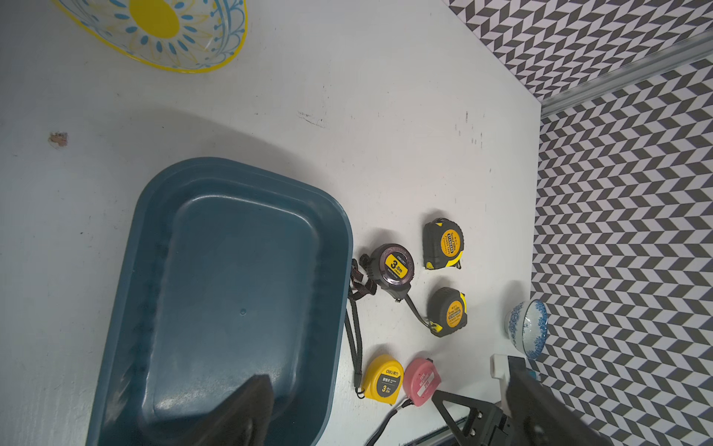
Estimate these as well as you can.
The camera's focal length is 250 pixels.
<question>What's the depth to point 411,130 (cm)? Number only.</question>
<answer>42.5</answer>
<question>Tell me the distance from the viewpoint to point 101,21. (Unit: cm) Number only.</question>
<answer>18.8</answer>
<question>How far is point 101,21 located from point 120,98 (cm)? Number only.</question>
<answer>5.0</answer>
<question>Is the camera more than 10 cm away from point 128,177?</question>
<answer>Yes.</answer>
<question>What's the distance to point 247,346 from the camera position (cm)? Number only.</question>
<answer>27.2</answer>
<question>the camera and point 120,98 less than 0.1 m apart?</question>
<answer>No.</answer>
